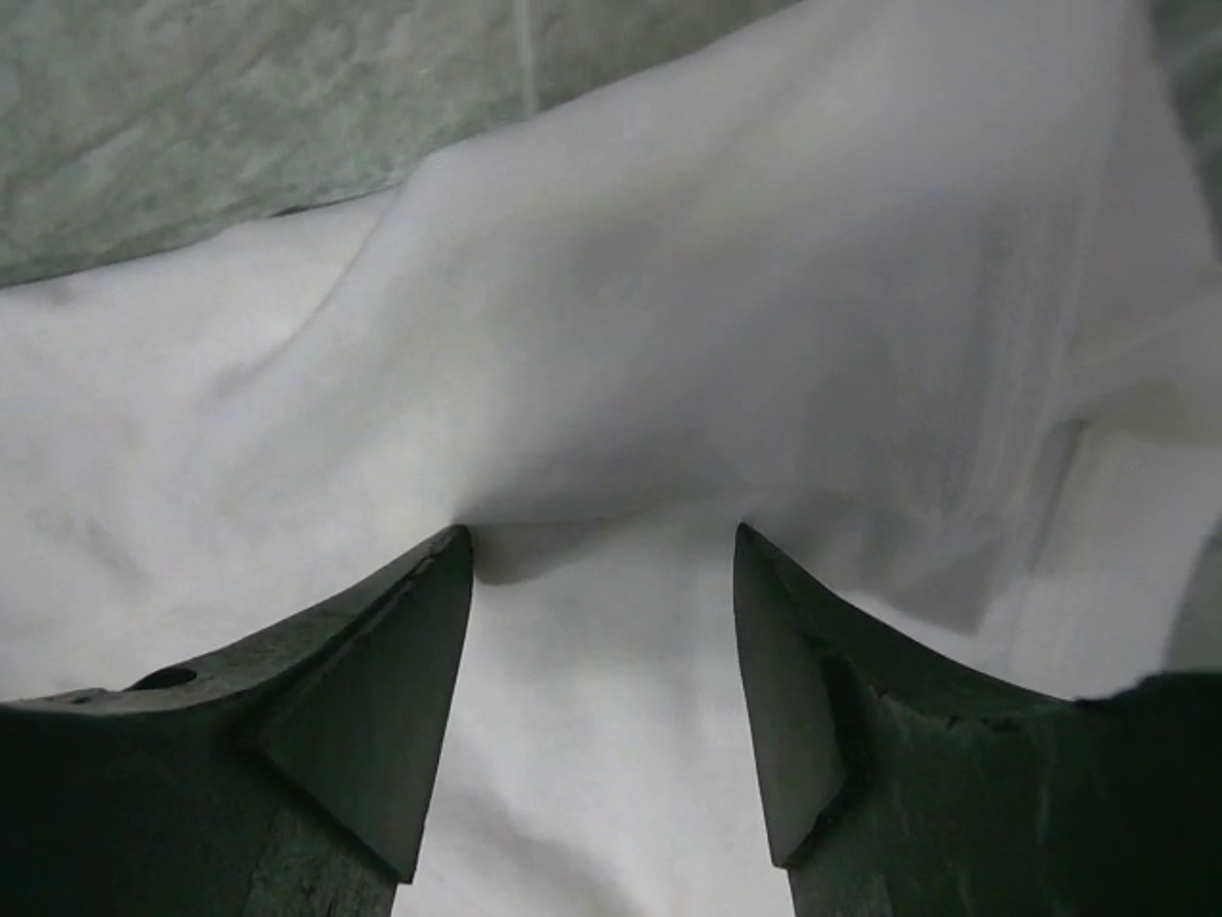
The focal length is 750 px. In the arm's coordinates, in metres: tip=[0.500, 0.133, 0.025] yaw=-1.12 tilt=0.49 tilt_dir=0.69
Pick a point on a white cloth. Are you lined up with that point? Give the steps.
White cloth: pixel (860, 281)
Spot straight below the gripper: (603, 536)
Offset right in the image: about 0.045 m
Offset up in the image: about 0.052 m
Image right, in the arm's axes = (cos(yaw), sin(yaw)) = (cos(-1.12), sin(-1.12)) = (0.436, -0.900)
Image up, in the arm's axes = (-sin(yaw), cos(yaw)) = (0.900, 0.436)
Move = offset right * image right + offset up * image up = 0.045 * (0.436, -0.900) + 0.052 * (0.900, 0.436) = (0.066, -0.018) m
New position = tip + move = (0.500, 0.133) + (0.066, -0.018) = (0.566, 0.115) m
Distance to move = sqrt(0.066^2 + (-0.018)^2) = 0.068 m
Lined up (within 0.02 m)? 0.068 >= 0.02, so no
